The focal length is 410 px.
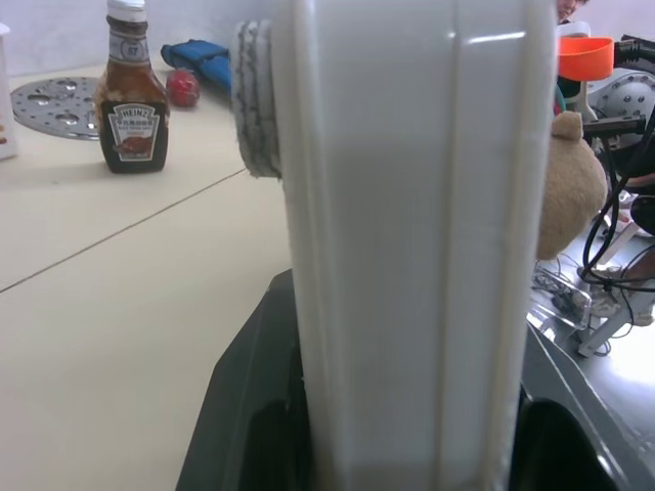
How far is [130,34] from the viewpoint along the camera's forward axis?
0.411 m

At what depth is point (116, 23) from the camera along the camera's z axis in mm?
408

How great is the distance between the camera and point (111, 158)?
467 millimetres

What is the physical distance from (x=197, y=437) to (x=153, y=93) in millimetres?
455

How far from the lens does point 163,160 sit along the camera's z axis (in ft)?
1.596

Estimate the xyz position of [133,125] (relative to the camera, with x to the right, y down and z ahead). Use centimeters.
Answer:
(-21.3, -13.6, 44.8)

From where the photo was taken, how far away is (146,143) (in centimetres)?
46.5

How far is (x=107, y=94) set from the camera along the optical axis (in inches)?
17.15

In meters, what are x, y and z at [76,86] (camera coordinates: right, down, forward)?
(-0.375, -0.243, 0.604)

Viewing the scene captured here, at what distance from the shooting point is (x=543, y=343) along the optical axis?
0.072 meters

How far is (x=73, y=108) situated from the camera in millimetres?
554

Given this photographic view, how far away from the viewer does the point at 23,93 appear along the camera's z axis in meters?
0.551

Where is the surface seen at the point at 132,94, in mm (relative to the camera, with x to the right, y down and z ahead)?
(-205, -163, 429)
